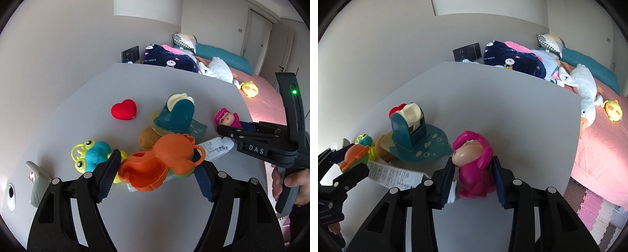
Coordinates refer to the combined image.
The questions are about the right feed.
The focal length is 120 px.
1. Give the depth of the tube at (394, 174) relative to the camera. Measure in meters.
0.106 meters
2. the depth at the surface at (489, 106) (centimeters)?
19.2 centimeters
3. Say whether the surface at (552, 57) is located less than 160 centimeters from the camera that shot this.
yep
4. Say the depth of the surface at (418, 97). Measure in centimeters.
25.5 centimeters
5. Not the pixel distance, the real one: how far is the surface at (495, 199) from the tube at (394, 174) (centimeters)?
11.3 centimeters
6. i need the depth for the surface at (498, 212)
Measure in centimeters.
9.4 centimeters
